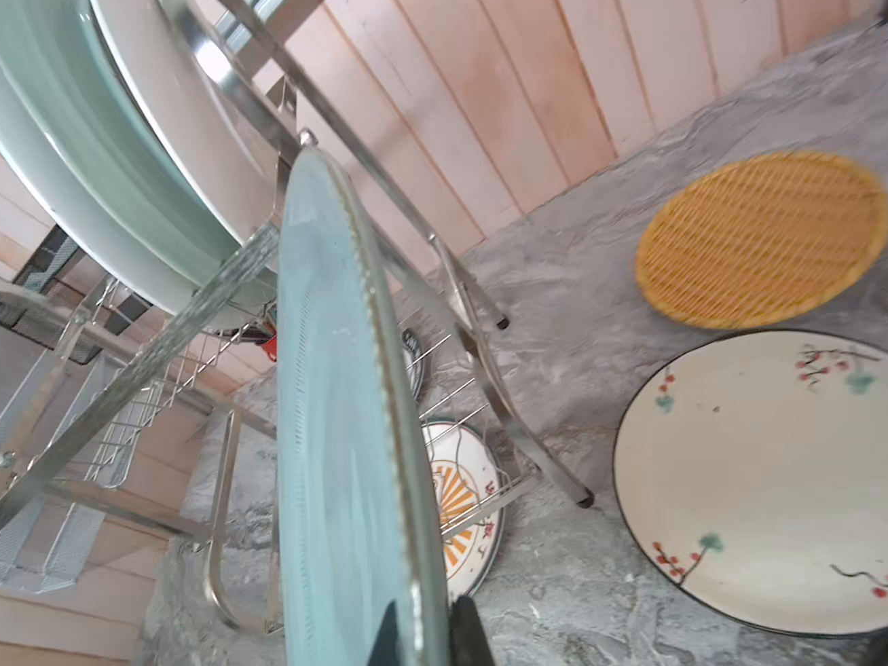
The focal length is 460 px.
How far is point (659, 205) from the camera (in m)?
0.496
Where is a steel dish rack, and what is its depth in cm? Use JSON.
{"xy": [24, 487], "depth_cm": 25.6}
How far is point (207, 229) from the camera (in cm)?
21.8
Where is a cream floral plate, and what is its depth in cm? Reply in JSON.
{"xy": [807, 493], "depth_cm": 29.6}
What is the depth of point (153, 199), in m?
0.201
